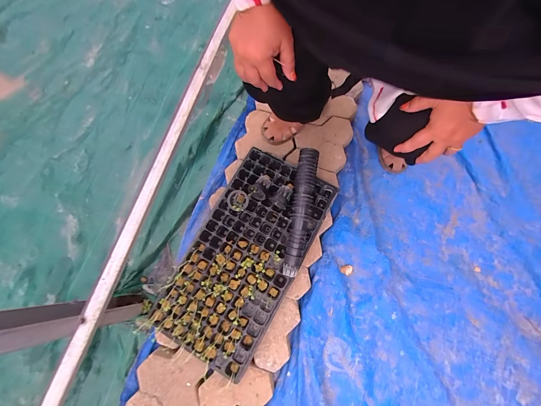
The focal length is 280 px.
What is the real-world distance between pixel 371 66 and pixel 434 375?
2.518ft

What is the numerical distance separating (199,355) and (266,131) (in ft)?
1.99

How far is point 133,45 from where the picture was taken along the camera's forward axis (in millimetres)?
1031

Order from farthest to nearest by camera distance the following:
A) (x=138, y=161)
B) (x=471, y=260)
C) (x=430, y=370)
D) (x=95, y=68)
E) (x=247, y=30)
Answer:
(x=95, y=68) → (x=138, y=161) → (x=471, y=260) → (x=430, y=370) → (x=247, y=30)

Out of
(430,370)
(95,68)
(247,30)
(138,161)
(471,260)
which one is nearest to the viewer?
(247,30)

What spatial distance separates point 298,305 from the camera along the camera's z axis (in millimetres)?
743

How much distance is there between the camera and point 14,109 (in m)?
1.01

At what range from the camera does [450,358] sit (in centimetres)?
70.0

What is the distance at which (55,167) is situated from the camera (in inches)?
35.29

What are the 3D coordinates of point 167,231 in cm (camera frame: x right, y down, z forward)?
(-30.3, 8.4, 83.8)

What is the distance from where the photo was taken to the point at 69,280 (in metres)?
0.79

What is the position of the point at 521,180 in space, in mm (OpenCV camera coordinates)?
(761, -70, 806)

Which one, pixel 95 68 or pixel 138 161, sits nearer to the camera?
pixel 138 161

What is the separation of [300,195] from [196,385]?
1.786 ft

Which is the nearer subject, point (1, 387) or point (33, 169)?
point (1, 387)

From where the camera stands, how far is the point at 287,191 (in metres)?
0.72

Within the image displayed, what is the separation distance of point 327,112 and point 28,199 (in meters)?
0.96

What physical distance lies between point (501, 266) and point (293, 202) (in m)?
0.62

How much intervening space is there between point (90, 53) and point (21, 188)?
1.837 ft

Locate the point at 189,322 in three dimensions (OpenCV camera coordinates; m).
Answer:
(-0.197, 0.294, 0.703)

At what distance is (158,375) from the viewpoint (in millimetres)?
725

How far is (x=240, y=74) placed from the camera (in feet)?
1.41

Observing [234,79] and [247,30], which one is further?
[234,79]
